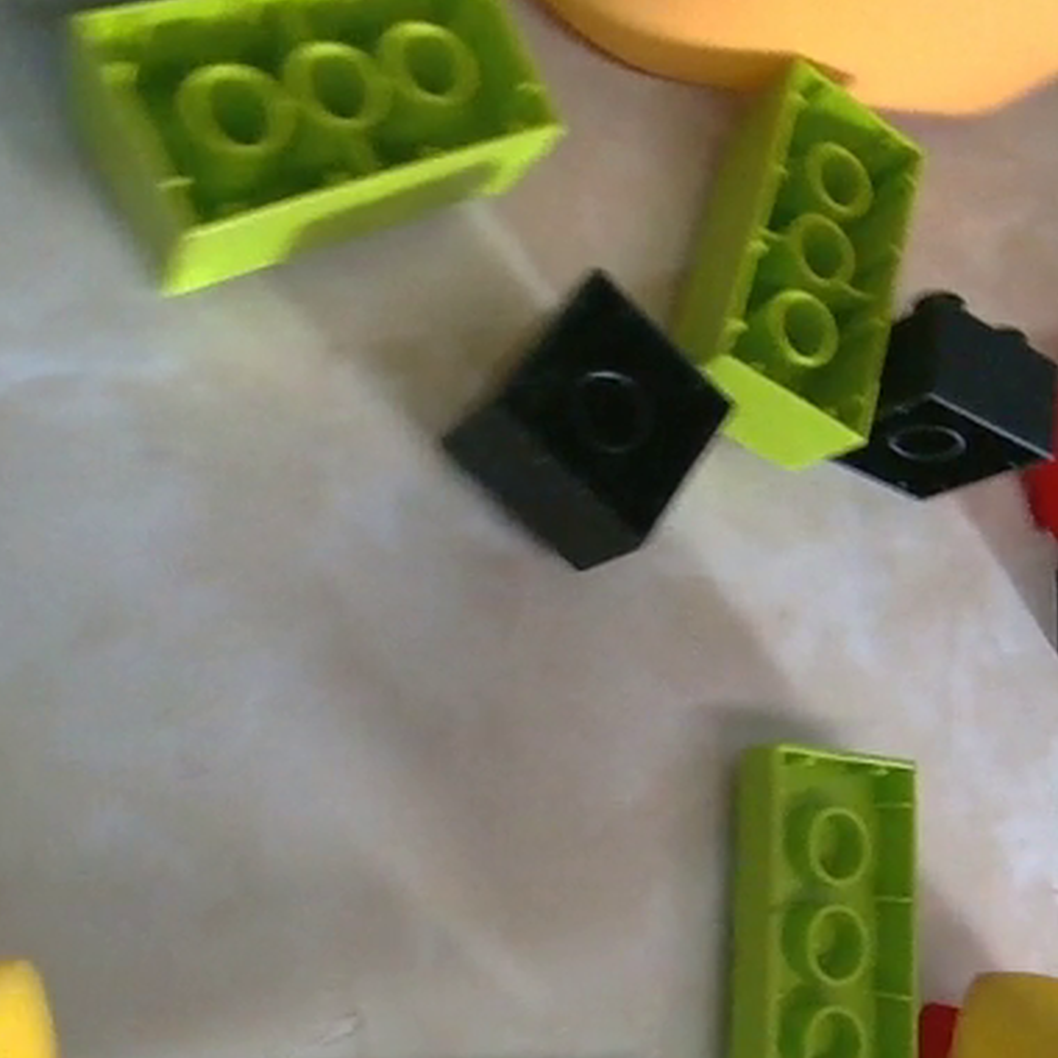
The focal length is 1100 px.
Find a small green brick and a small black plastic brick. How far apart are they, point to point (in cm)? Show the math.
Small green brick: pixel (825, 992), depth ≈ 18.3 cm
Small black plastic brick: pixel (583, 446), depth ≈ 16.2 cm
Gap in the image plane ≈ 9.7 cm
Depth gap = 18.3 - 16.2 = 2.1 cm
Straight-line distance = √(gap in the image plane² + depth gap²) = √(9.7² + 2.1²) = 9.9 cm
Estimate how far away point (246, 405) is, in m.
0.16
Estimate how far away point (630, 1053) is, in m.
0.17
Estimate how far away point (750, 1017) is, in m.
0.17
